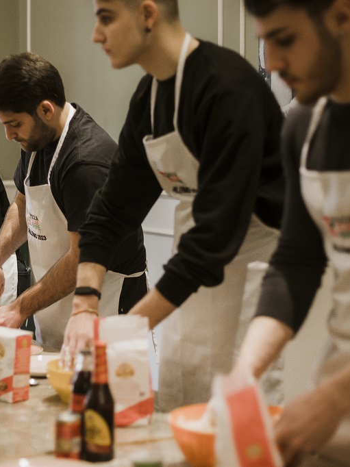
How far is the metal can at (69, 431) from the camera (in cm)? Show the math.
Edges: (68, 410), (68, 458)
Actual size: about 8.7 cm
Size in the image = 458 - 410 = 48 px
Focal length: about 740 px
Depth = focal length * actual size / size in the image = 740 * 8.7 / 48 = 134.1 cm
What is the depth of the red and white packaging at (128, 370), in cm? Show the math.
Edges: (119, 315), (136, 425)
Actual size: about 23.4 cm
Size in the image = sqrt((136 - 119)^2 + (425 - 315)^2) = 111 px
Depth = focal length * actual size / size in the image = 740 * 23.4 / 111 = 156.0 cm
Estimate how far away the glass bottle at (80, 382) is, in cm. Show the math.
Edges: (85, 350), (78, 413)
Actual size: about 12.5 cm
Size in the image = sqrt((85 - 78)^2 + (413 - 350)^2) = 63 px
Depth = focal length * actual size / size in the image = 740 * 12.5 / 63 = 146.8 cm
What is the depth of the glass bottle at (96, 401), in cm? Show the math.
Edges: (98, 341), (98, 462)
Actual size: about 22.0 cm
Size in the image = 462 - 341 = 121 px
Depth = focal length * actual size / size in the image = 740 * 22.0 / 121 = 134.5 cm
